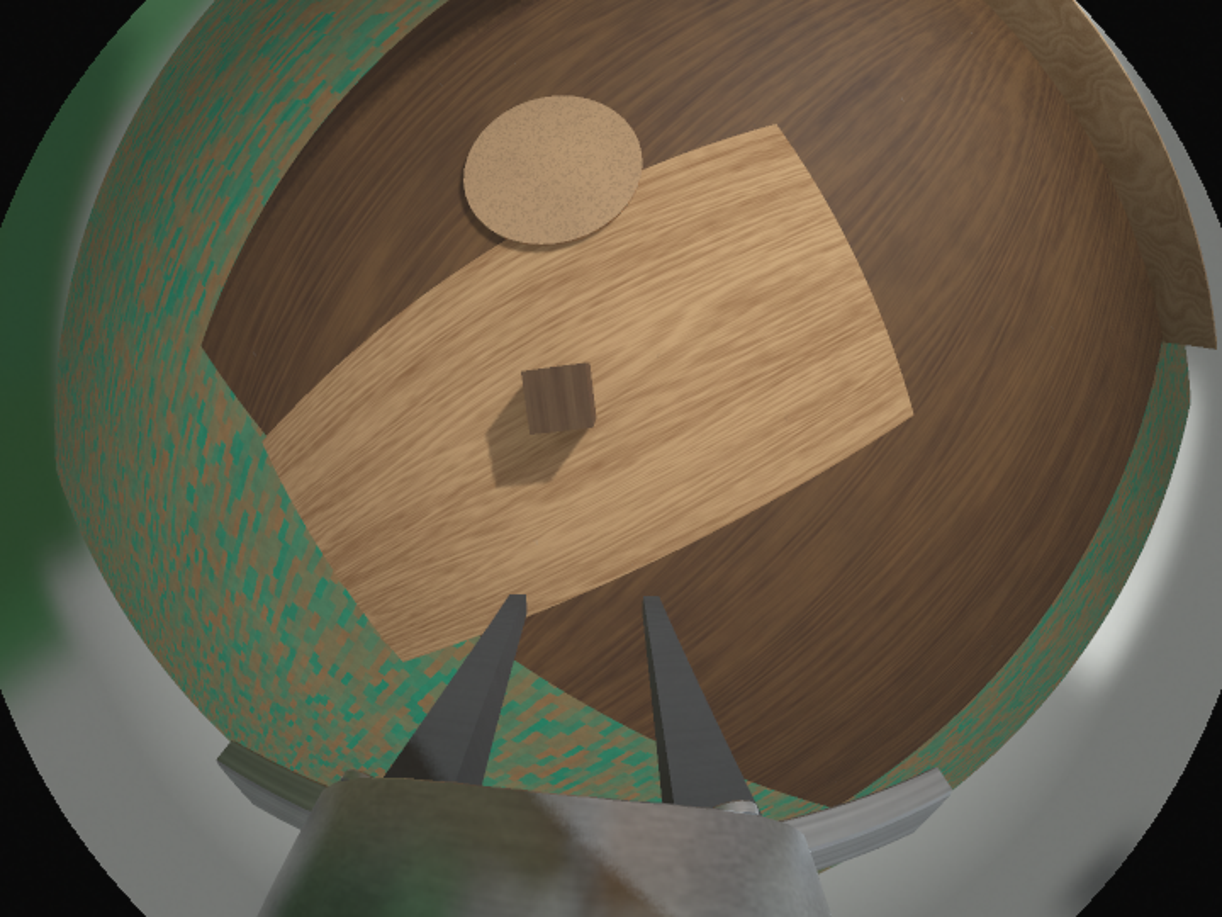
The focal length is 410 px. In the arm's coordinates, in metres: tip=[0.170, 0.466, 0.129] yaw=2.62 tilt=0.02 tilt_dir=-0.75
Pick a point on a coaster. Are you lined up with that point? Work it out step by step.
Coaster: pixel (552, 170)
Going straight down, the gripper lands at: (603, 467)
Offset right in the picture ≈ -0.029 m
Offset up in the picture ≈ 0.170 m
Picture right, in the arm's axes = (cos(yaw), sin(yaw)) = (cos(2.62), sin(2.62)) = (-0.867, 0.498)
Picture up, in the arm's axes = (-sin(yaw), cos(yaw)) = (-0.498, -0.867)
Move = offset right × picture right + offset up × picture up = -0.029 × (-0.867, 0.498) + 0.170 × (-0.498, -0.867) = (-0.060, -0.162) m
Target = tip + move = (0.170, 0.466) + (-0.060, -0.162) = (0.110, 0.304) m
Length of the move = √((-0.060)² + (-0.162)²) = 0.173 m
Lined up (within 0.02 m)? 0.173 ≥ 0.02, so no
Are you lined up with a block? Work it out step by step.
Block: pixel (559, 398)
Going straight down, the gripper lands at: (603, 467)
Offset right in the picture ≈ -0.020 m
Offset up in the picture ≈ 0.041 m
Picture right, in the arm's axes = (cos(yaw), sin(yaw)) = (cos(2.62), sin(2.62)) = (-0.867, 0.498)
Picture up, in the arm's axes = (-sin(yaw), cos(yaw)) = (-0.498, -0.867)
Move = offset right × picture right + offset up × picture up = -0.020 × (-0.867, 0.498) + 0.041 × (-0.498, -0.867) = (-0.003, -0.046) m
Target = tip + move = (0.170, 0.466) + (-0.003, -0.046) = (0.167, 0.420) m
Length of the move = √((-0.003)² + (-0.046)²) = 0.046 m
Lined up (within 0.02 m)? 0.046 ≥ 0.02, so no
